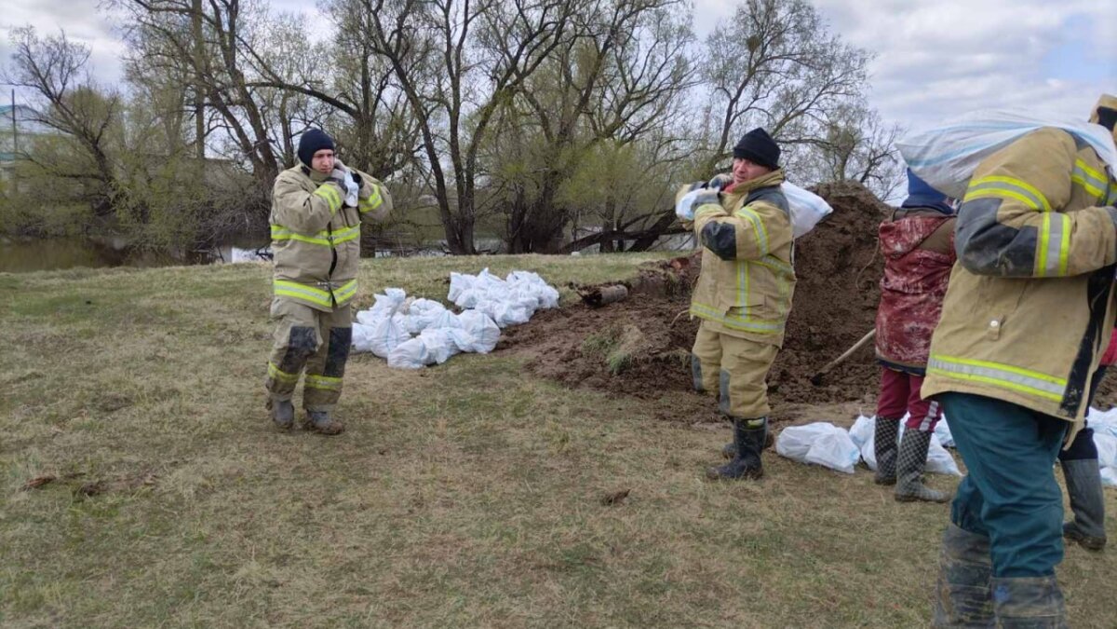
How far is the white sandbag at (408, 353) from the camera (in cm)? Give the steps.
Edges: (387, 356), (429, 356)
Physical span ~ 34.3 cm
Span in the image = 429 - 387 = 42 px
Focal length ~ 730 px
Distance = focal length * physical span / span in the image = 730 * 34.3 / 42 = 596.2 cm
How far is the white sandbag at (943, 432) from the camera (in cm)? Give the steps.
Edges: (942, 415), (953, 447)
Physical span ~ 19.3 cm
Span in the image = sqrt((953 - 942)**2 + (447 - 415)**2) = 34 px
Distance = focal length * physical span / span in the image = 730 * 19.3 / 34 = 414.4 cm
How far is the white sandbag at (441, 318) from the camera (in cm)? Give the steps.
Edges: (425, 327), (461, 325)
Physical span ~ 32.8 cm
Span in the image = sqrt((461 - 425)**2 + (327 - 325)**2) = 36 px
Distance = focal length * physical span / span in the image = 730 * 32.8 / 36 = 665.1 cm
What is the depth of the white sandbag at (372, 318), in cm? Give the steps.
Edges: (355, 315), (393, 317)
Physical span ~ 34.4 cm
Span in the image = sqrt((393 - 355)**2 + (317 - 315)**2) = 38 px
Distance = focal length * physical span / span in the image = 730 * 34.4 / 38 = 660.8 cm
